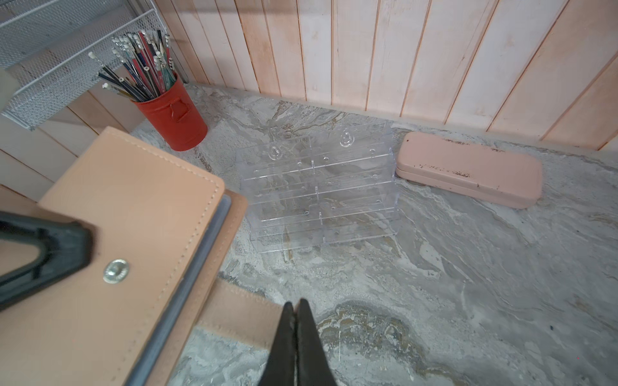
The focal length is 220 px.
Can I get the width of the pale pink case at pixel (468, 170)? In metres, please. 0.073
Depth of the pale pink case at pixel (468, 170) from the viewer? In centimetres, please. 29.3
